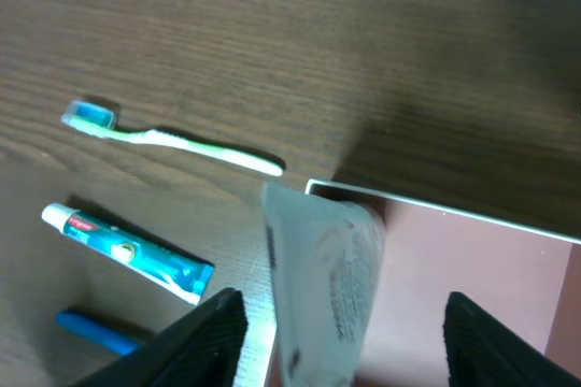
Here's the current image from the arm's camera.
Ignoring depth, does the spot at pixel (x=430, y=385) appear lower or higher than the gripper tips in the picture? lower
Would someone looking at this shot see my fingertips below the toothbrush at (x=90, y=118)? yes
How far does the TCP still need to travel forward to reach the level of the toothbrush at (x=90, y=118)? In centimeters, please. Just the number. 21.2
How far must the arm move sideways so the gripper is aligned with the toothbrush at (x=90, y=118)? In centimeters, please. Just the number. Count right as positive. -20.8
